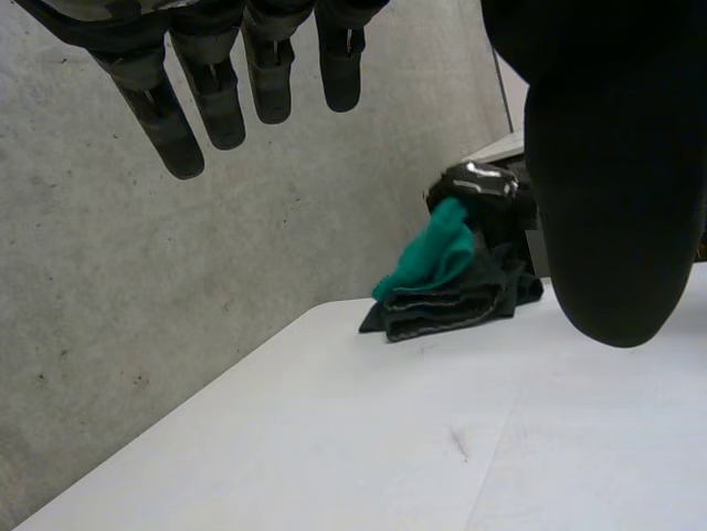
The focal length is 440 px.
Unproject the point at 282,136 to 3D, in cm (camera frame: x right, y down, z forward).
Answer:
(-16.9, -30.9, 101.0)

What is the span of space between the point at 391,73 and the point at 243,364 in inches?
44.42

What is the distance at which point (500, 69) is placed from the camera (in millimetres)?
2490

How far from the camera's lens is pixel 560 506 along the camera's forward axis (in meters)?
0.318

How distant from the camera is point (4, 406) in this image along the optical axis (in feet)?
1.785

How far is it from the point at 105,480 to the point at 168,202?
0.439 metres

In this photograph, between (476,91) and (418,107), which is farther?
(476,91)

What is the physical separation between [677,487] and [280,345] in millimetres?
657

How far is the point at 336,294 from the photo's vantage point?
3.620ft

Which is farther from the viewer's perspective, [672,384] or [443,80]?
[443,80]

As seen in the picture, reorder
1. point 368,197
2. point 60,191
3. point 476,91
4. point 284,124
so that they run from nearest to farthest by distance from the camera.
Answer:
point 60,191
point 284,124
point 368,197
point 476,91

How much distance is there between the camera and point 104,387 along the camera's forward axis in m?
0.640

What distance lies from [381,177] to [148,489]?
1.052 meters

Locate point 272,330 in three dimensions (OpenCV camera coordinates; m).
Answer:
(-0.174, 0.129, 0.918)

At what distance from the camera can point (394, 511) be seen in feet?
1.189

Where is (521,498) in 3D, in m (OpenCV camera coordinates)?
(0.131, 0.179, 0.336)

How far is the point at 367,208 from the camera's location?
1260 millimetres

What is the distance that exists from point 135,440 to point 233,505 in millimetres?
306

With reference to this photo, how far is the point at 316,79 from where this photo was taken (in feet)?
3.724

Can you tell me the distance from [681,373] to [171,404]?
0.701 meters

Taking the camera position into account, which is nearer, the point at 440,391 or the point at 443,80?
the point at 440,391

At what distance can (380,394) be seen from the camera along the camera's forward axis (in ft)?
1.799

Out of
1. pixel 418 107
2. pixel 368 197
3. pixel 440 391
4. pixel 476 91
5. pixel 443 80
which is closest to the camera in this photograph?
pixel 440 391
